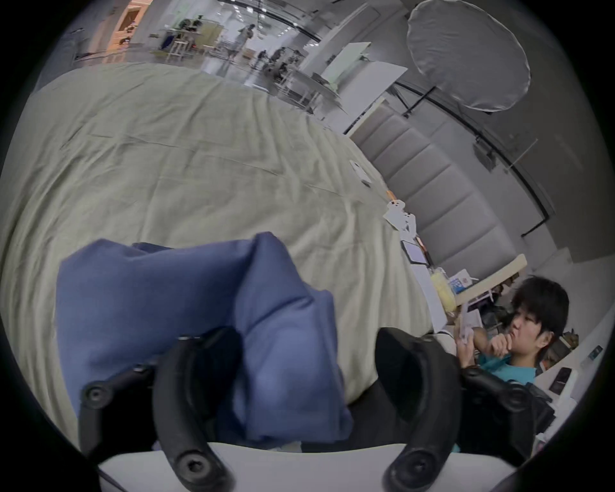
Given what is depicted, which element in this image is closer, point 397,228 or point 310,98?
point 397,228

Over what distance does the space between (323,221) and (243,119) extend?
1.125 ft

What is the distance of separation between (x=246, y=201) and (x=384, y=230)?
1.310ft

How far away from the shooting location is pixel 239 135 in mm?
322

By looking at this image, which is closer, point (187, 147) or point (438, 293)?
point (187, 147)

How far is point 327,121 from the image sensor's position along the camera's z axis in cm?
278.1

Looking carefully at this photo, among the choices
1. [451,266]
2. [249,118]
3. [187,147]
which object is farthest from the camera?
[451,266]

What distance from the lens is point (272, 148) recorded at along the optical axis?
36.8cm

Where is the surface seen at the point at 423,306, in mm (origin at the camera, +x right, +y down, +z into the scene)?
(304, 156, 403)

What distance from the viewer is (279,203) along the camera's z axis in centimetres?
28.1

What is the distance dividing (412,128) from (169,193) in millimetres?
1036

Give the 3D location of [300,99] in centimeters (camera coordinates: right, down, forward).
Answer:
(-19.5, -382.3, 372.7)

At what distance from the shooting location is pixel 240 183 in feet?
0.825

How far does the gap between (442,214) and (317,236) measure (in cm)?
63.3

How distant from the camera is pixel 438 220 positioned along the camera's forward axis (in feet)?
2.056

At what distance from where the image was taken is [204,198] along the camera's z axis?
0.653ft

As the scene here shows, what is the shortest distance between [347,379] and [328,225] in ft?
0.822

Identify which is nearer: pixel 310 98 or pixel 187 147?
pixel 187 147

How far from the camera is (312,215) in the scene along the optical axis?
317 millimetres

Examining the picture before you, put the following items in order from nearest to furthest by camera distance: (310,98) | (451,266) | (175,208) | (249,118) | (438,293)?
1. (175,208)
2. (249,118)
3. (438,293)
4. (451,266)
5. (310,98)

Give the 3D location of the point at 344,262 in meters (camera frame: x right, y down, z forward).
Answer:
(0.061, 0.027, 0.300)

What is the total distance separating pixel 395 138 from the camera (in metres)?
0.777

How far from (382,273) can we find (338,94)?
377.2 centimetres
